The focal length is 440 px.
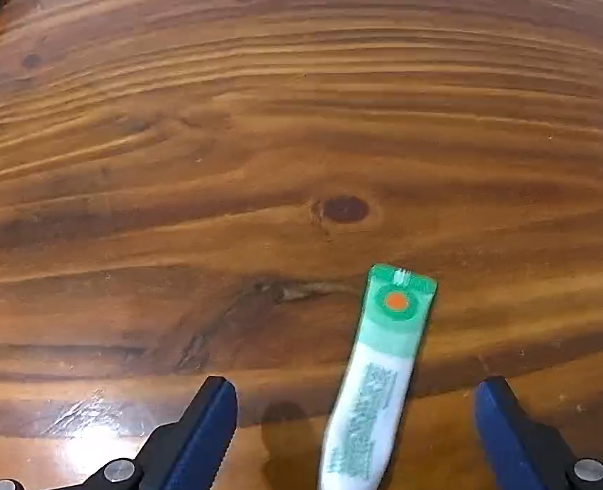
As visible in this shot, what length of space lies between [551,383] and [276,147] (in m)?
0.156

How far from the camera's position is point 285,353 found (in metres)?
0.150

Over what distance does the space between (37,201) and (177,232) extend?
0.088 m

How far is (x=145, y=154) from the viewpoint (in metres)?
0.204

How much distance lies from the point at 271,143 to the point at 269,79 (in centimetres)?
5.0

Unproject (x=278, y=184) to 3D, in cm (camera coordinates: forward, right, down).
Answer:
(18.9, -1.0, -2.6)

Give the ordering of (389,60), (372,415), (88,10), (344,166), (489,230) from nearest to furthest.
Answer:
(372,415) → (489,230) → (344,166) → (389,60) → (88,10)

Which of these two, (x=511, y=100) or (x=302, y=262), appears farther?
(x=511, y=100)

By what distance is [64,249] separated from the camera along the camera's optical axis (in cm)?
17.8

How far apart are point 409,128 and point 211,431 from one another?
0.167 m

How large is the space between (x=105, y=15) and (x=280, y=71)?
18.2 cm

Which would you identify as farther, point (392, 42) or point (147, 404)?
point (392, 42)

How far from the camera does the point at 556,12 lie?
28.4 cm

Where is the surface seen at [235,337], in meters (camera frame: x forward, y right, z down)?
(0.154, -0.024, 0.033)

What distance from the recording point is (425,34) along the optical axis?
0.827 feet

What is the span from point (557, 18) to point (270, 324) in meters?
0.330

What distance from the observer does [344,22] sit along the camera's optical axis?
0.260m

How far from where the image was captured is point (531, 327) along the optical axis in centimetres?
14.9

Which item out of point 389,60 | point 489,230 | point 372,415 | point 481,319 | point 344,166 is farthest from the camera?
point 389,60

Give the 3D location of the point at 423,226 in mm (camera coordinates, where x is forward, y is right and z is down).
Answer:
(175, 50, -8)

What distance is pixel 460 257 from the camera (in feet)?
0.545

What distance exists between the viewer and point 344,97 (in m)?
0.218
